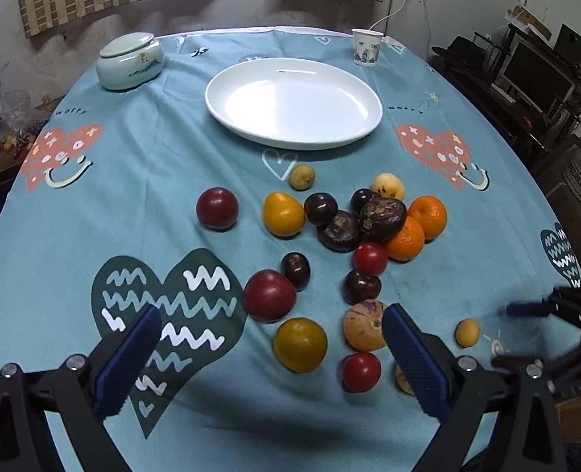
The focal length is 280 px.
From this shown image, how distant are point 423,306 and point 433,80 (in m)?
0.559

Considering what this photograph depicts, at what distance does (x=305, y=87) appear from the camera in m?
0.408

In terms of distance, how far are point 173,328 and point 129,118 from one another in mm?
313

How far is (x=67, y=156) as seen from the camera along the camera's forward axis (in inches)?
10.67

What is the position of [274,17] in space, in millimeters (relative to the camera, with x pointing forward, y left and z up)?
(892, 49, 930)

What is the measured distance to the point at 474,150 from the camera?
0.388 meters

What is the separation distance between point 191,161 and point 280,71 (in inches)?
9.88

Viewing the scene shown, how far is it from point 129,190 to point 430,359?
0.988ft

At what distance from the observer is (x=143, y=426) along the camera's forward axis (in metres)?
0.148

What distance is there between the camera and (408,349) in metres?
0.086

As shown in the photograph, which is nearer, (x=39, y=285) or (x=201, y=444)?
(x=201, y=444)

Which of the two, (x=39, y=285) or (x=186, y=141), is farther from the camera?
(x=186, y=141)

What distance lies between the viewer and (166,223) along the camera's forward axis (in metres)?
0.243

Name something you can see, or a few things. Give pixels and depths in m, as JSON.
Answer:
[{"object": "lidded pale-green jar", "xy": [130, 62], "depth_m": 0.335}, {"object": "paper cup", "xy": [367, 47], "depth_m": 0.472}, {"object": "empty white plate", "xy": [293, 103], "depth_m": 0.375}]

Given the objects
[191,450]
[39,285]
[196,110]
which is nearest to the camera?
[191,450]

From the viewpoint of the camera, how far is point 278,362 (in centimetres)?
19.4

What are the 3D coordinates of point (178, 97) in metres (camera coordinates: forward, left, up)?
(0.363, 0.172, 0.217)

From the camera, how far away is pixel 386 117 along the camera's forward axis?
0.393 metres
